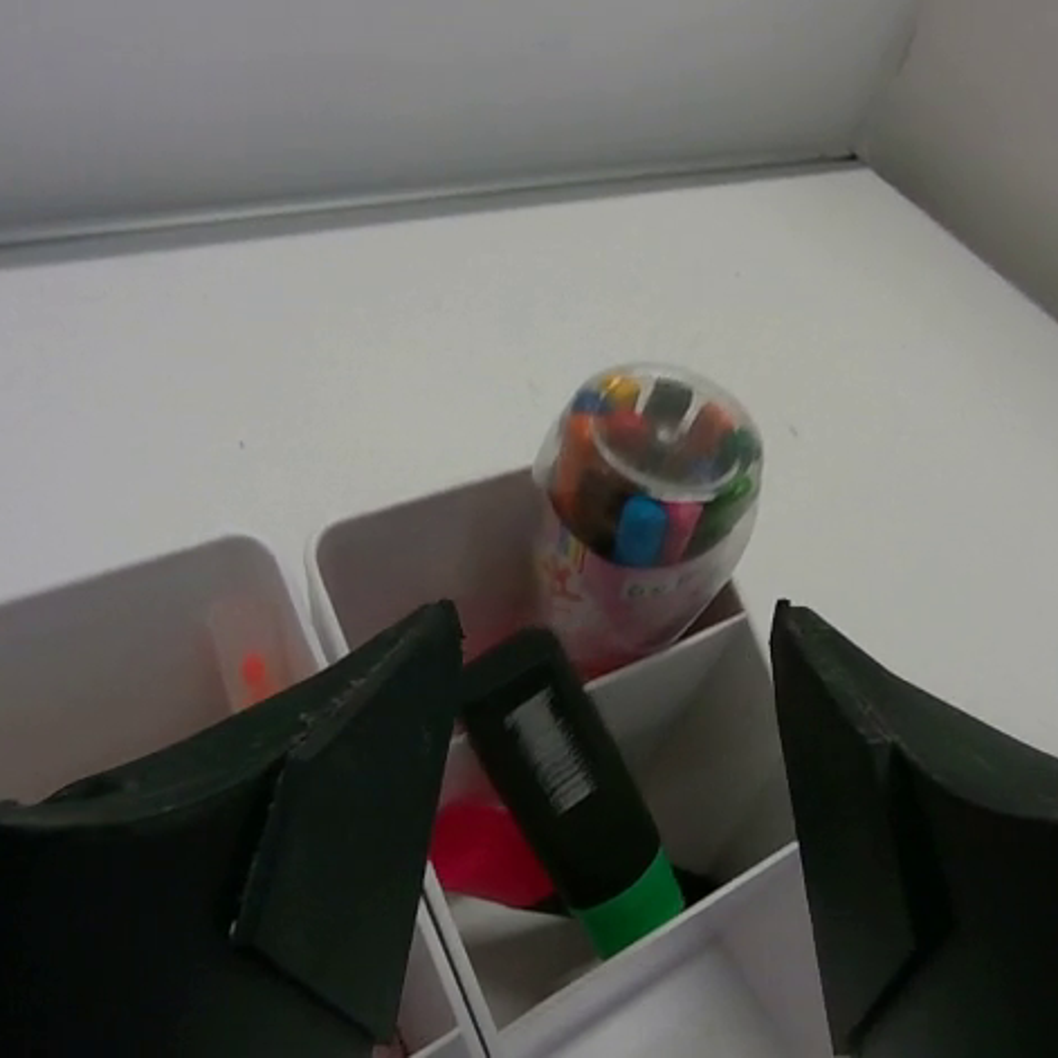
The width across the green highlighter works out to 25 mm.
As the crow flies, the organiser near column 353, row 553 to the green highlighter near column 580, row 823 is 75 mm.
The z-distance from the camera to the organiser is 190 mm.
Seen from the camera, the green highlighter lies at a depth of 182 mm.
